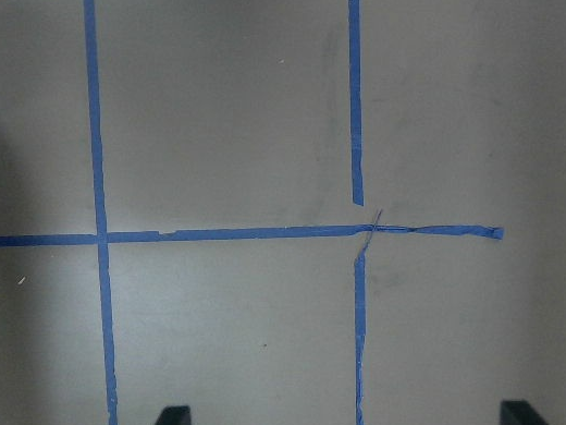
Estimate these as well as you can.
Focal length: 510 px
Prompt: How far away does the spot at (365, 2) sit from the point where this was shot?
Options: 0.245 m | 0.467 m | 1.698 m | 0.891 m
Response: 0.467 m

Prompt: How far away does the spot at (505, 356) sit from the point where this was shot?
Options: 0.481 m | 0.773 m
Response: 0.481 m

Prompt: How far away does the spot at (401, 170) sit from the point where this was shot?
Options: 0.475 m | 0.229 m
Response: 0.475 m

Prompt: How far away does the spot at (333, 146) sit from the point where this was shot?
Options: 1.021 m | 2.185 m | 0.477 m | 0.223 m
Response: 0.477 m

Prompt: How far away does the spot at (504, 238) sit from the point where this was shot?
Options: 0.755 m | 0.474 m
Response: 0.474 m

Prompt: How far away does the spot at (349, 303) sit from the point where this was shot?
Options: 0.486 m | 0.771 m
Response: 0.486 m

